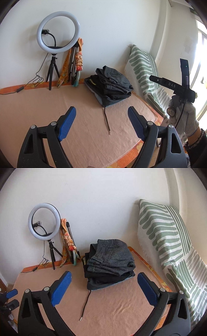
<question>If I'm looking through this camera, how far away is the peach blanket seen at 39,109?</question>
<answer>28.2 cm, roughly.</answer>
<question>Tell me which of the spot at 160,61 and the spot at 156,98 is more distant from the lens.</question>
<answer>Farther: the spot at 160,61</answer>
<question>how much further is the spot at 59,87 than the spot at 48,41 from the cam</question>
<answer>12.8 cm farther.</answer>
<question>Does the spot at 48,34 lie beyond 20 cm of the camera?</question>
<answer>Yes.</answer>
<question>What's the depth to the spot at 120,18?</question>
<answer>Estimated at 48.8 cm.</answer>
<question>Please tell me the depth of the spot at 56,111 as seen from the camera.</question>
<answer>The spot at 56,111 sits about 32.2 cm away.</answer>
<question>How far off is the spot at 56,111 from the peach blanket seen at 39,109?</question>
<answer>My estimate is 9.6 cm.</answer>
